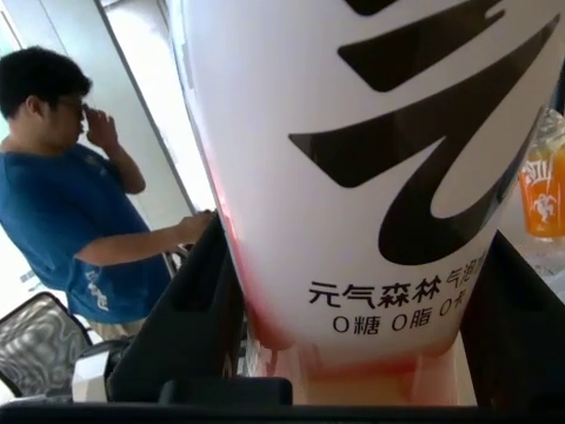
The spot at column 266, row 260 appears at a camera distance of 70 mm.
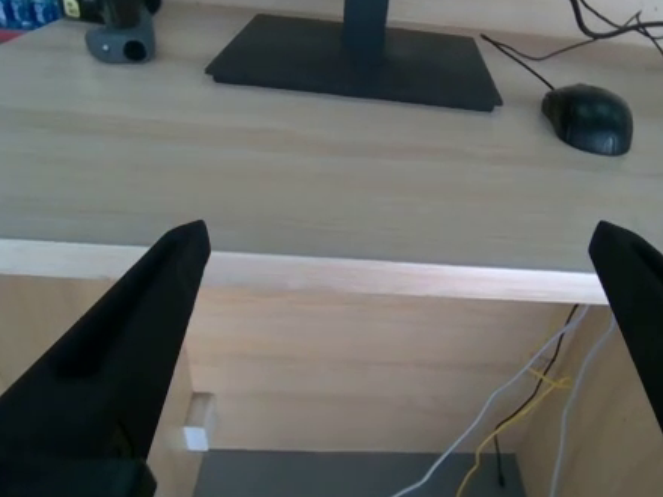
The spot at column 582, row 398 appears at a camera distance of 813 mm.
